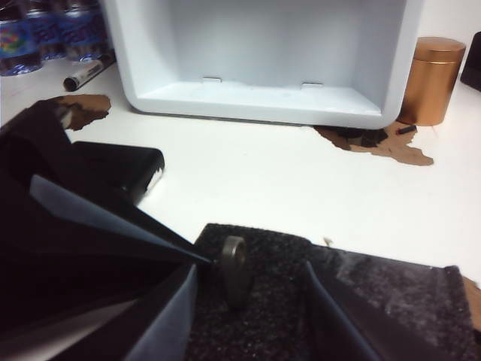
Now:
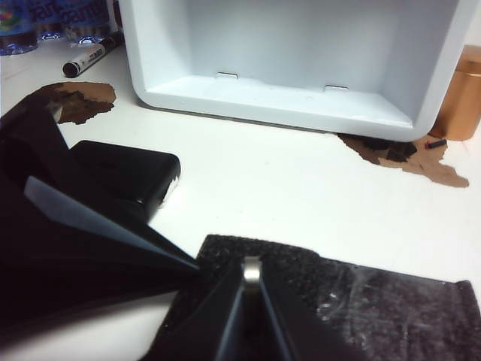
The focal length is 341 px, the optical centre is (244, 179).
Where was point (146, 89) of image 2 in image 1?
[137, 96]
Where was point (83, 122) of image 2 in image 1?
[80, 128]
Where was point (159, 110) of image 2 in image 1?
[150, 114]
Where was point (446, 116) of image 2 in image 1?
[415, 104]
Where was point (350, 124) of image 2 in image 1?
[325, 116]
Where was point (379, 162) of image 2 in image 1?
[350, 148]
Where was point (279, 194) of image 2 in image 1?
[256, 180]
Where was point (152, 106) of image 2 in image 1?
[143, 111]
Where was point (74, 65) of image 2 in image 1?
[73, 80]
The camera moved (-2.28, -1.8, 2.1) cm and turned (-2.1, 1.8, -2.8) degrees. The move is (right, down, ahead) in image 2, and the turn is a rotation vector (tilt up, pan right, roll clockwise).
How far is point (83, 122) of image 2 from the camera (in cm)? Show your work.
In image 1: (80, 128)
Lens distortion: small
With the camera's turn undone = (80, 128) rotated by (2.1, -1.8, 2.8) degrees = (69, 106)
Shift in y = 106 − 122 = -16 px
Pixels from centre = 106 − 179 = -73 px
Depth = (focal length × move down − pixels from centre × move ahead) / shift = (341 × (-1.8) − (-73) × 2.1) / (-16) = (-613.8 − (-153.3)) / (-16) = -460.5 / (-16) = 28.8 cm
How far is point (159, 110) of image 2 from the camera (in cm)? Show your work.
In image 1: (150, 114)
Lens distortion: small
With the camera's turn undone = (150, 114) rotated by (2.1, -1.8, 2.8) degrees = (141, 95)
Shift in x = 141 − 159 = -18 px
Pixels from centre = 141 − 244 = -103 px
Depth = (focal length × move right − pixels from centre × move ahead) / shift = (341 × (-2.28) − (-103) × 2.1) / (-18) = (-777.48 − (-216.3)) / (-18) = -561.18 / (-18) = 31.2 cm
